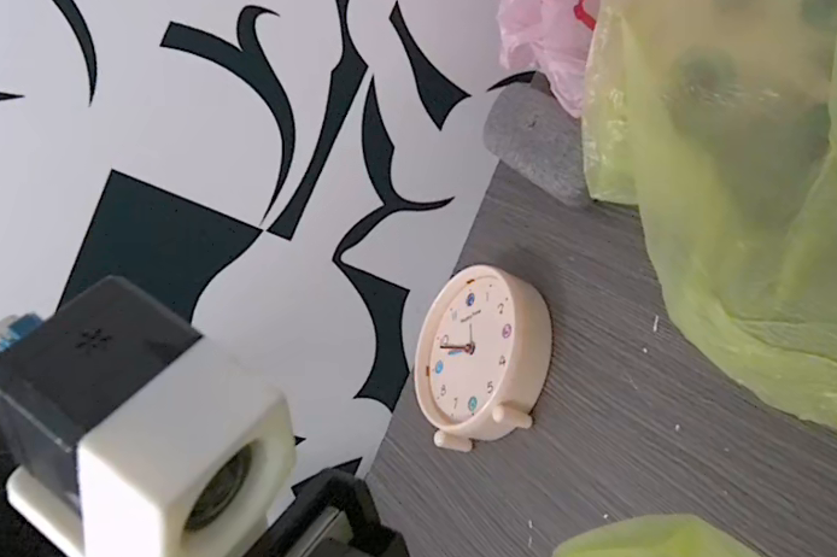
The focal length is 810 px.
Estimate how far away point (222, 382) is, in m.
0.144
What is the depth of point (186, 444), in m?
0.134
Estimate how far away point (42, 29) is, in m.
0.592
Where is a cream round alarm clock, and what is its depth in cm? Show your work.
Location: (486, 338)
Edges: (453, 449), (508, 274)
Size in pixels = √((508 − 453)² + (449 − 274)²) = 183 px
Actual size ≈ 13.2 cm
Depth = focal length × actual size ÷ size in pixels = 810 × 13.2 ÷ 183 = 58.4 cm
